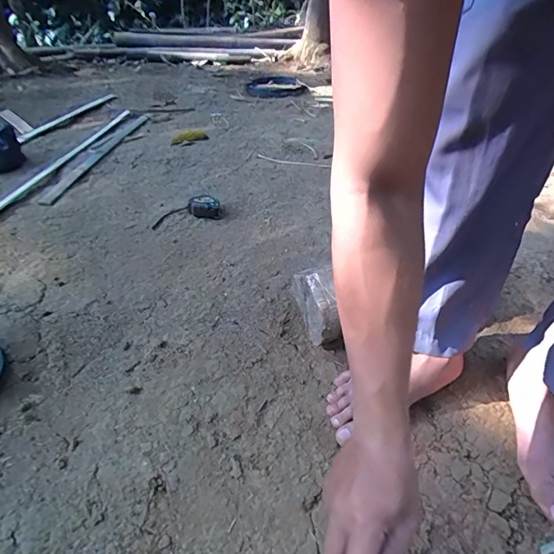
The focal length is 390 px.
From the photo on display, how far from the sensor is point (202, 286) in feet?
2.616

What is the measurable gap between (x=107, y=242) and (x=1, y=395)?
419 mm

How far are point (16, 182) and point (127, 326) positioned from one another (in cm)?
83.7

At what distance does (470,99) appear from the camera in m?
0.355

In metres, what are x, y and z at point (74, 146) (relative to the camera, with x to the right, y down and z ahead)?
(-0.756, -0.487, 1.441)

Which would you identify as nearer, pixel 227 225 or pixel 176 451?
pixel 176 451

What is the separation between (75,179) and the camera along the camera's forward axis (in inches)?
48.20

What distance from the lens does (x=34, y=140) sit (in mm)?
1543

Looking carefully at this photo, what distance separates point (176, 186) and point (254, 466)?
86.1cm

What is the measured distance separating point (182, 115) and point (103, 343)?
4.036 ft

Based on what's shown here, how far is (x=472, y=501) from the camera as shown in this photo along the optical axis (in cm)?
49.5

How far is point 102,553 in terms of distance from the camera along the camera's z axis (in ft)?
1.487

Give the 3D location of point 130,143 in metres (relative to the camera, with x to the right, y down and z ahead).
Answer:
(-0.536, -0.490, 1.417)

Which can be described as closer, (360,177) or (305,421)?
(360,177)

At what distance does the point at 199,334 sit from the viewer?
2.238 ft

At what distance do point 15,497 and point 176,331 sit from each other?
0.315 metres

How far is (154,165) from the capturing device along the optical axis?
129.4 centimetres

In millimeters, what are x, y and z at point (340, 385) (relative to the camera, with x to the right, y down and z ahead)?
(98, 168, 597)

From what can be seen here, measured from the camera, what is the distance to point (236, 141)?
139.9 centimetres

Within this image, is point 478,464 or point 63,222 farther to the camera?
point 63,222

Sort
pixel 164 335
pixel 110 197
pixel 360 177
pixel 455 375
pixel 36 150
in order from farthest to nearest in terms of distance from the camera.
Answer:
pixel 36 150, pixel 110 197, pixel 164 335, pixel 455 375, pixel 360 177

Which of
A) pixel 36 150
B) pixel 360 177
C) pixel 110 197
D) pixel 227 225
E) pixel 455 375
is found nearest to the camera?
pixel 360 177

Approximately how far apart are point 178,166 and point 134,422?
2.978ft
